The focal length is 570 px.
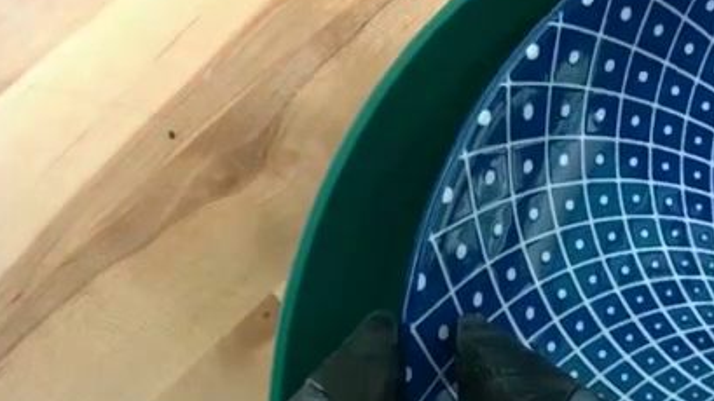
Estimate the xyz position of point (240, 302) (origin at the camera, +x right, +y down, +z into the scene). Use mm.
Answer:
(-30, 26, 146)

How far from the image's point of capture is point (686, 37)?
0.413 feet

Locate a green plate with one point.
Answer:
(355, 217)

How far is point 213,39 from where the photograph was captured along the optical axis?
0.513ft

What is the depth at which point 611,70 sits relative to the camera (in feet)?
0.41

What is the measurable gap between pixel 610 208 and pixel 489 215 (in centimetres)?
3.2

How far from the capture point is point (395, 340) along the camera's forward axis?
3.55 inches

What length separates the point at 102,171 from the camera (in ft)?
0.49

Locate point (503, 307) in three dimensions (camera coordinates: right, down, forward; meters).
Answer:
(0.031, 0.023, 0.119)

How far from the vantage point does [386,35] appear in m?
0.16

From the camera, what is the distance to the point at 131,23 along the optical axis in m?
0.16

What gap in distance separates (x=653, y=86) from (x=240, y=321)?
0.11 metres

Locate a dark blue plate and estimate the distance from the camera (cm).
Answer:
(685, 180), 13.1 cm

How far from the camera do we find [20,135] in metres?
0.15

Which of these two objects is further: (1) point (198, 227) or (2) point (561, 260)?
(1) point (198, 227)

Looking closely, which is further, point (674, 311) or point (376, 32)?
point (376, 32)

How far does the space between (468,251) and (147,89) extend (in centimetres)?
9.6

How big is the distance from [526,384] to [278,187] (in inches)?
3.66
